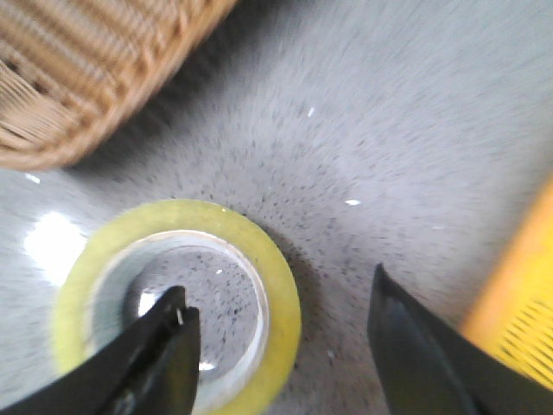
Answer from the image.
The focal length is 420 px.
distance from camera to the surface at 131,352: 8 centimeters
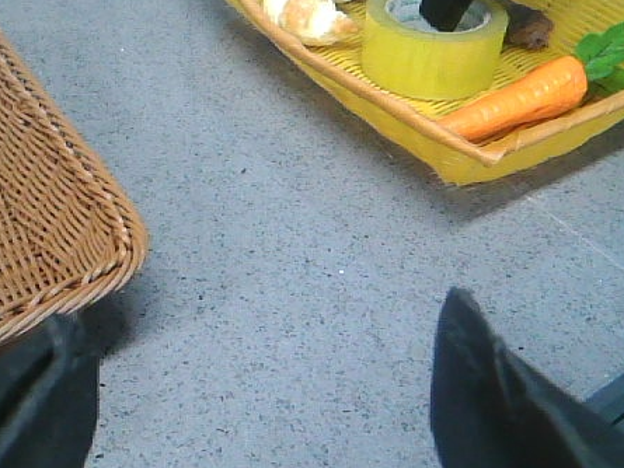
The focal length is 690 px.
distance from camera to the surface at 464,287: 41 centimeters
